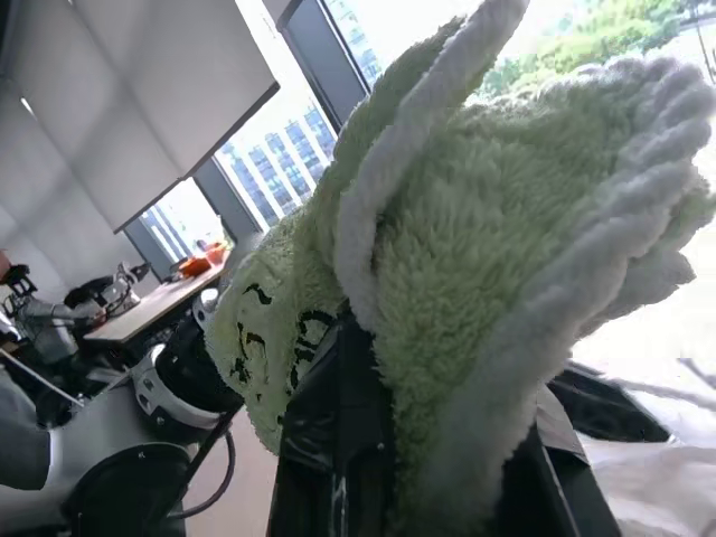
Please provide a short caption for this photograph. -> A robotic gripper holds a fluffy cloth in a room with large windows.
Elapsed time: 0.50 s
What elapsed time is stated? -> 0.50 s
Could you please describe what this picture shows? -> The picture shows a tilted view of a pale green fluffy cloth with white edging held by a black gripper, with robotic equipment, a table and large windows behind it.
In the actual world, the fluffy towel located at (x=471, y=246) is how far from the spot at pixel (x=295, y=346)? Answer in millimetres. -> 60
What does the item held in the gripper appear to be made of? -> Soft, fluffy fabric
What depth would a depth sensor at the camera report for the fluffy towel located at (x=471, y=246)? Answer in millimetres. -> 62
